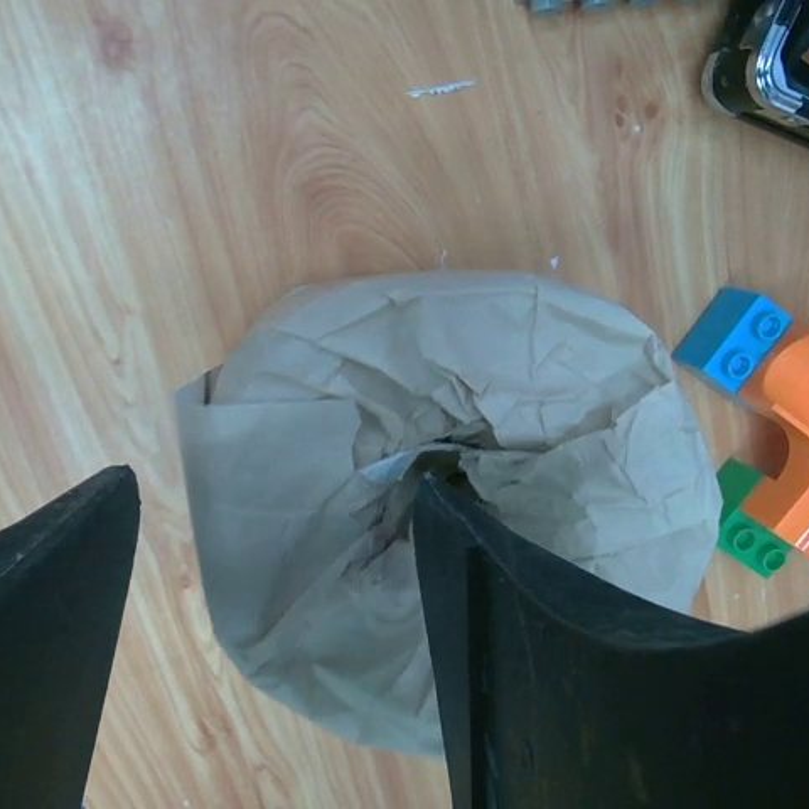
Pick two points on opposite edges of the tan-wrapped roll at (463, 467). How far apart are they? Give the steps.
Physical span: about 10.3 cm
Endpoints: (209, 615), (666, 350)
Span in pixels = sqrt((666 - 209)^2 + (615 - 350)^2) = 528 px
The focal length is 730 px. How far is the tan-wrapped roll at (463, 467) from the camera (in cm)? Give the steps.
Depth = focal length * physical span / span in pixels = 730 * 10.3 / 528 = 14.2 cm
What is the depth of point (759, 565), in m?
0.27
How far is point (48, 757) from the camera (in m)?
0.10
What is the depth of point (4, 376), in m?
0.25
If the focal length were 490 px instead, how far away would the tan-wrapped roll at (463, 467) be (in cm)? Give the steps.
Depth = focal length * physical span / span in pixels = 490 * 10.3 / 528 = 9.6 cm
